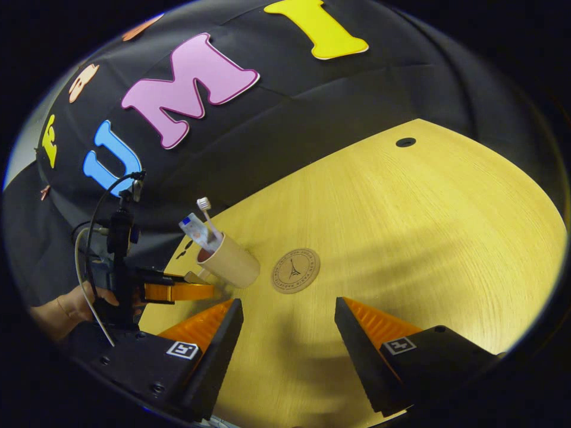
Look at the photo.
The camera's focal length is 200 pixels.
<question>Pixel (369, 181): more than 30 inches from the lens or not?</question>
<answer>no</answer>
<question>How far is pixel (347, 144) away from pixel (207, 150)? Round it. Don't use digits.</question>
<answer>seventeen inches</answer>
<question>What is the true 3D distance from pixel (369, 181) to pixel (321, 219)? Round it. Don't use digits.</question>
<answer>five inches</answer>
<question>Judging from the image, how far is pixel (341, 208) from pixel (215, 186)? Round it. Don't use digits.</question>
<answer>eighteen inches</answer>
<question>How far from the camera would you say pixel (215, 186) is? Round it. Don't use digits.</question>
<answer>twenty-five inches</answer>
